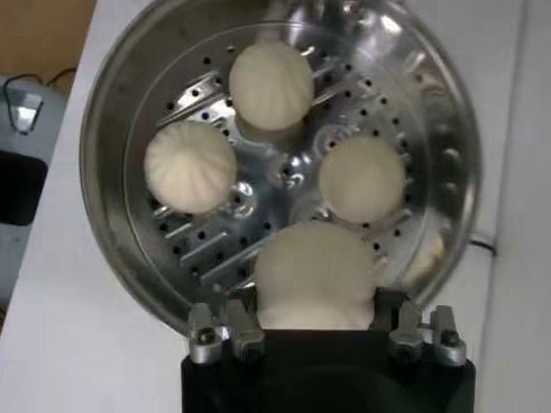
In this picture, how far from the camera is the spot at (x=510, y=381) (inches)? Somewhere near 16.7 in.
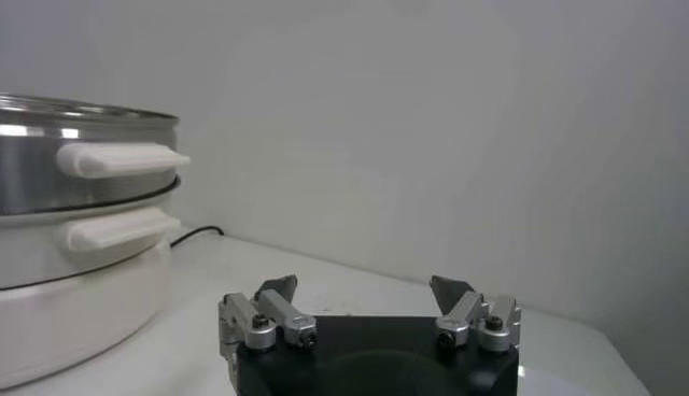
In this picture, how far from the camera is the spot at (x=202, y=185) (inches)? Somewhere near 26.4 in.
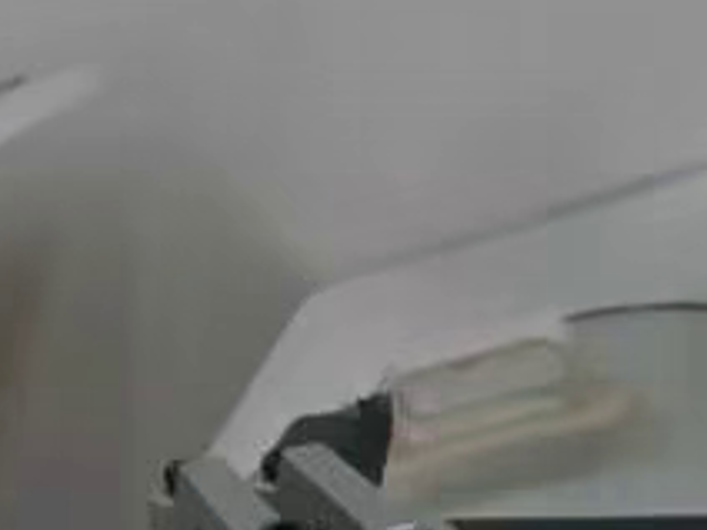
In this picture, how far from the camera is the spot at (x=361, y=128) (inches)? Somewhere near 31.6 in.
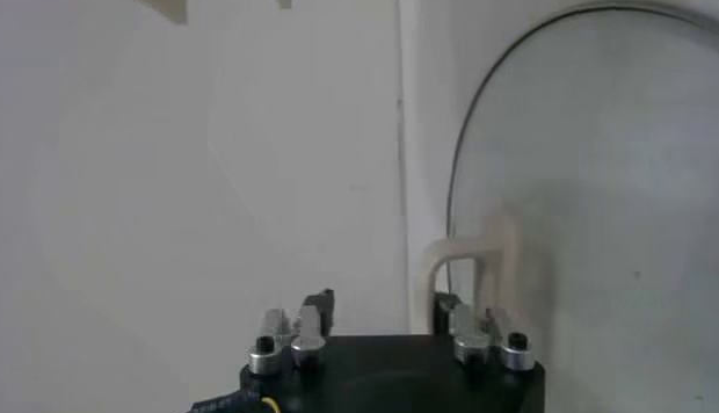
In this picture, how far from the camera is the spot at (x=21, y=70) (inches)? Somewhere near 17.8 in.
